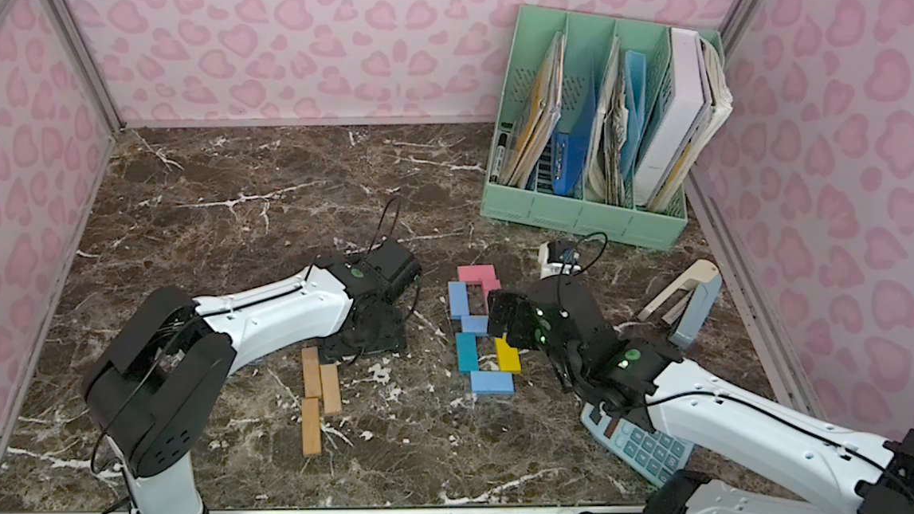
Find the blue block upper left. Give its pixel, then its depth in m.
(458, 290), 0.977 m
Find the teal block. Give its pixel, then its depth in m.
(466, 343), 0.920 m
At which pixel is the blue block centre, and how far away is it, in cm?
(482, 382), 88.0 cm
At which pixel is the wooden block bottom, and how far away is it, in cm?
(311, 419), 85.2 cm
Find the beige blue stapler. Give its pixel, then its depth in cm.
(688, 315), 92.3 cm
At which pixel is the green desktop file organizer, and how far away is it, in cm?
(598, 127), 94.0 cm
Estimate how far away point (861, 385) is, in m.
0.843
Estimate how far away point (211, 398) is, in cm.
48.5
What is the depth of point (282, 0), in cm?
107.0
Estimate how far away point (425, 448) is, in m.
0.835
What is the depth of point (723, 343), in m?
0.928
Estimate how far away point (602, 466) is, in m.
0.815
